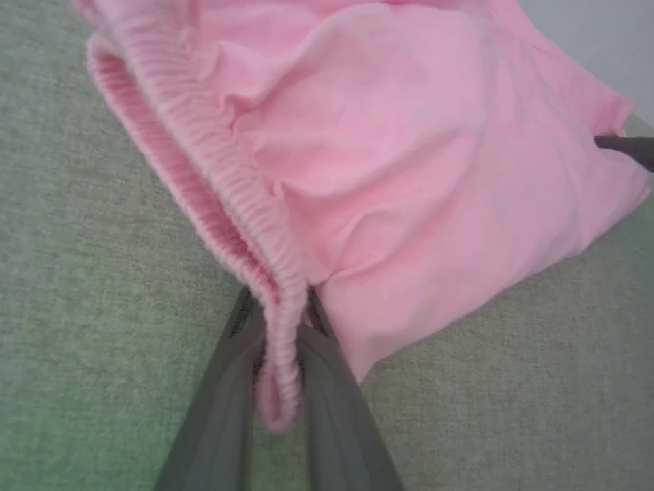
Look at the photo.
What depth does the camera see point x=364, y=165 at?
4.0 in

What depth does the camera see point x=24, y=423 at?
2.7 in

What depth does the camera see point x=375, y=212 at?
4.0 in

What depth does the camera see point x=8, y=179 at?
3.1 in

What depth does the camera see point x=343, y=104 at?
4.2 in

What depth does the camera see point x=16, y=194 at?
3.1 in

